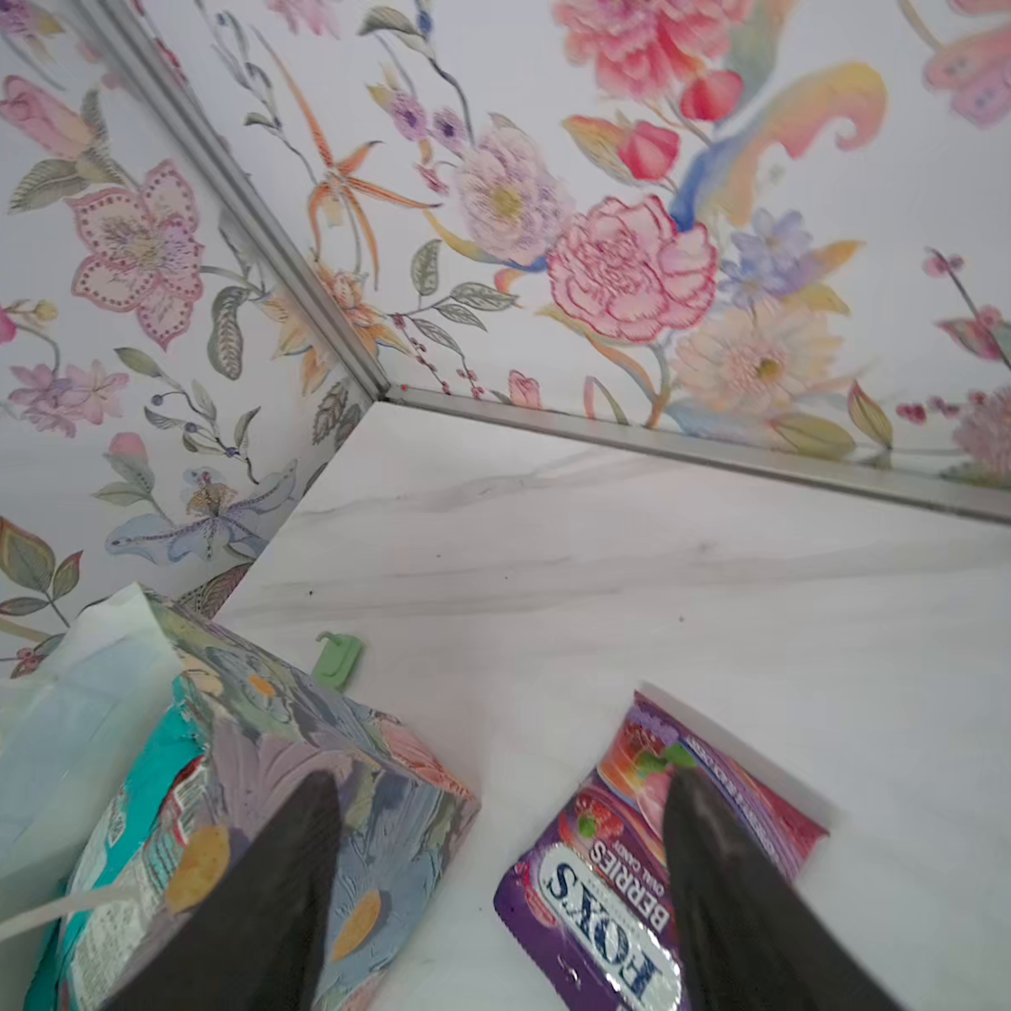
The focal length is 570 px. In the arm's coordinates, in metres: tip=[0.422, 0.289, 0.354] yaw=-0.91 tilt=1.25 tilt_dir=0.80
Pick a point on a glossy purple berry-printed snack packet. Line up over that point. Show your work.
Glossy purple berry-printed snack packet: pixel (580, 900)
Spot straight below the gripper: (723, 970)
Offset right in the picture ~ -0.071 m
Offset up in the picture ~ 0.032 m
Picture right, in the arm's axes = (cos(yaw), sin(yaw)) = (cos(-0.91), sin(-0.91)) = (0.614, -0.790)
Picture up, in the arm's axes = (-sin(yaw), cos(yaw)) = (0.790, 0.614)
Move = offset right * picture right + offset up * picture up = -0.071 * (0.614, -0.790) + 0.032 * (0.790, 0.614) = (-0.018, 0.076) m
Target = tip + move = (0.422, 0.289) + (-0.018, 0.076) = (0.404, 0.365) m
Length of the move = sqrt((-0.018)**2 + 0.076**2) = 0.078 m
Lined up before moving (within 0.02 m)? 0.078 >= 0.02, so no
